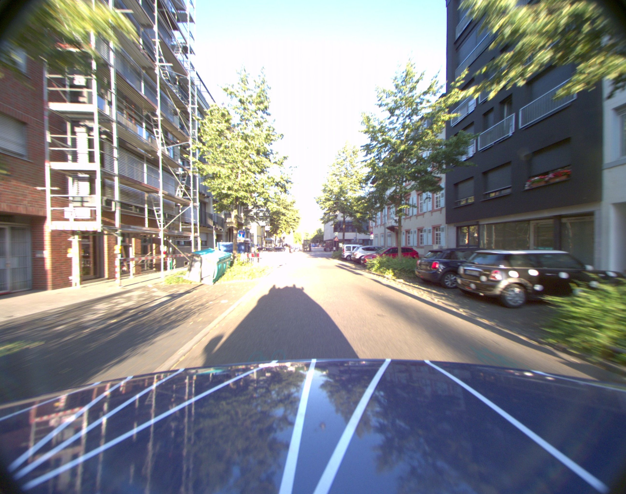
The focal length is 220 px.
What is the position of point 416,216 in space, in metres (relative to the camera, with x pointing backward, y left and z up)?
(-21.45, -9.96, 3.24)

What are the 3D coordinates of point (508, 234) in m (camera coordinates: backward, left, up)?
(-12.43, -10.99, 0.84)

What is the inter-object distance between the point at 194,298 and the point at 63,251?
575cm

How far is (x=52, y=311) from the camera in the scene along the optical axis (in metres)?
5.96

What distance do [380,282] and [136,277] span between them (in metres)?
12.8

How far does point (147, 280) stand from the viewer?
1088 centimetres

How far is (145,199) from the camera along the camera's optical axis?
36.0ft

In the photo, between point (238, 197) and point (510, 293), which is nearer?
point (510, 293)

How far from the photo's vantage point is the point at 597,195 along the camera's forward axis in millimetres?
8097

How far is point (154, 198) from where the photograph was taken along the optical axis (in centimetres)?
1151

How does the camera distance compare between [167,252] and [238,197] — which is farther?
[167,252]

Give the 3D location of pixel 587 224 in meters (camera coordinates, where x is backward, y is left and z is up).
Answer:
(-9.82, -12.20, 1.13)

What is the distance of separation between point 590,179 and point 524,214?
2645 millimetres

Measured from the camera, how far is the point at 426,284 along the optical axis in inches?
361

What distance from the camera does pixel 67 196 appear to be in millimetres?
8289

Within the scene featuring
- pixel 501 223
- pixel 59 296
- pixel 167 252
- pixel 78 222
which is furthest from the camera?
pixel 167 252

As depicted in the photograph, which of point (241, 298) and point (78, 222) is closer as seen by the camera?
point (241, 298)

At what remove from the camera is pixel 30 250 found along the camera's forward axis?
7783mm

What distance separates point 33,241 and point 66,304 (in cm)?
330

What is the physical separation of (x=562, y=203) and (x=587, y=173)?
4.06 ft

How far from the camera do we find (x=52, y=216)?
7.95 m

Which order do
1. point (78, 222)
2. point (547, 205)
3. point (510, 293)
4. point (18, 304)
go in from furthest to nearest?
1. point (547, 205)
2. point (78, 222)
3. point (18, 304)
4. point (510, 293)

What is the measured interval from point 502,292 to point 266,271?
10968mm
